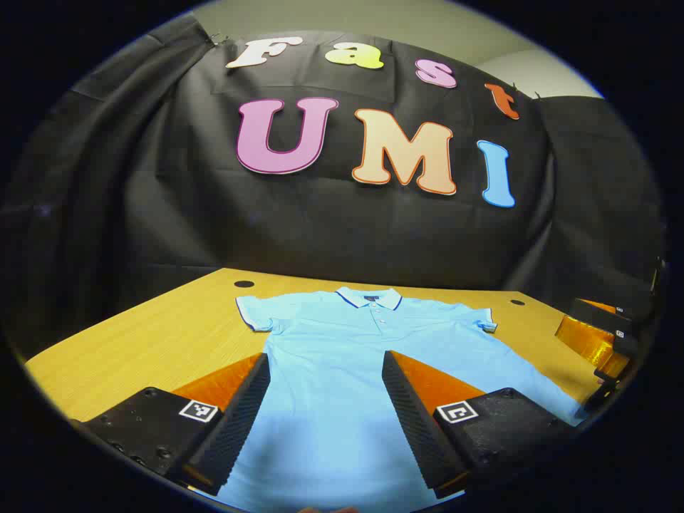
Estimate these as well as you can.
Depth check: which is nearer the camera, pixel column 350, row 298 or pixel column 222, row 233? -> Pixel column 350, row 298.
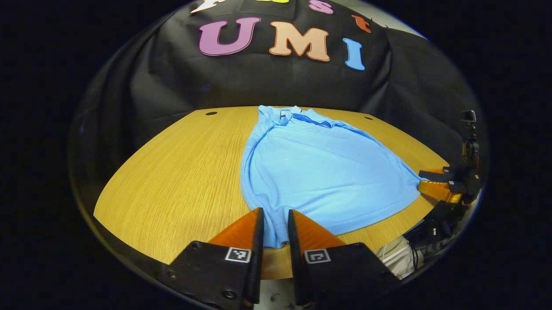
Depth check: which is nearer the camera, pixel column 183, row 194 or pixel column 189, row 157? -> Pixel column 183, row 194.
